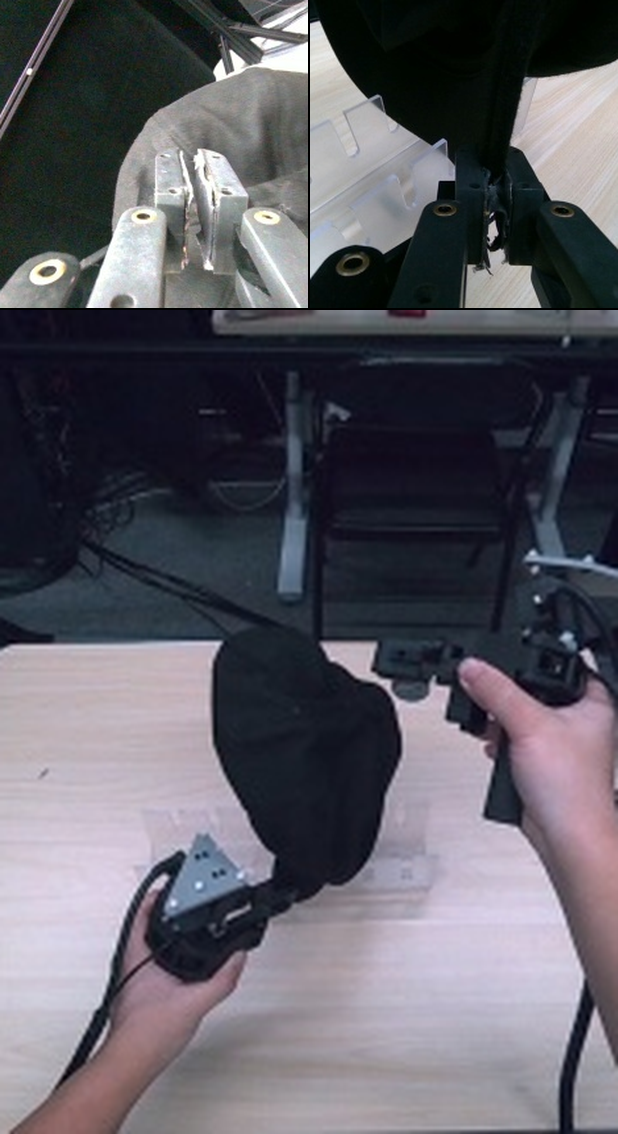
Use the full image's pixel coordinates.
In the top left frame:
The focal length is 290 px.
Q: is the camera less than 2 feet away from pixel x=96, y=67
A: No
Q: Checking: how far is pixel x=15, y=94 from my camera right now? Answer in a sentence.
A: The scene depth at pixel x=15, y=94 is 3.5 feet.
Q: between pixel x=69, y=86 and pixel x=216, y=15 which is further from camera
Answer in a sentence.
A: Between pixel x=69, y=86 and pixel x=216, y=15, the object deeper in the scene is pixel x=216, y=15.
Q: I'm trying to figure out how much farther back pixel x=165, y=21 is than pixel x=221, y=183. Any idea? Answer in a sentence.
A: The range offset of pixel x=165, y=21 beyond pixel x=221, y=183 is 4.4 feet.
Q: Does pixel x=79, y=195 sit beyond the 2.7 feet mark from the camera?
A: Yes
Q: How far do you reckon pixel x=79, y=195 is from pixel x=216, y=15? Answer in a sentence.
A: As the crow flies, pixel x=79, y=195 to pixel x=216, y=15 is 3.6 feet.
